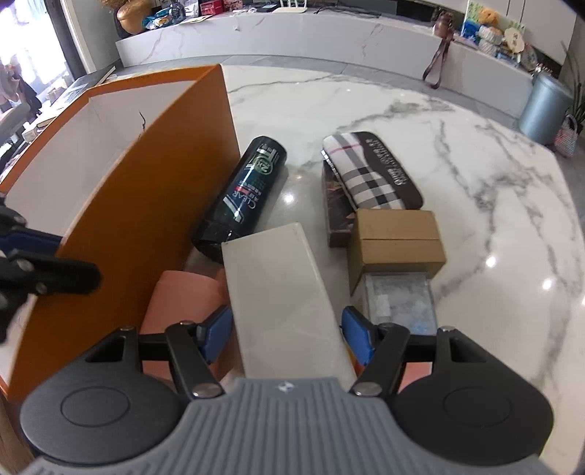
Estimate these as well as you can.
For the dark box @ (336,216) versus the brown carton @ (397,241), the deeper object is the dark box.
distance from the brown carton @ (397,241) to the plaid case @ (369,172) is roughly 77 mm
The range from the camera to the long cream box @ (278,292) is 129 mm.
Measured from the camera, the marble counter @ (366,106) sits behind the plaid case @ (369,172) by 131 mm.
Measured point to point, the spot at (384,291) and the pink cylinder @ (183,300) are 126 mm apart.
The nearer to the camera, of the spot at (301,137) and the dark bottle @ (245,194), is the dark bottle @ (245,194).
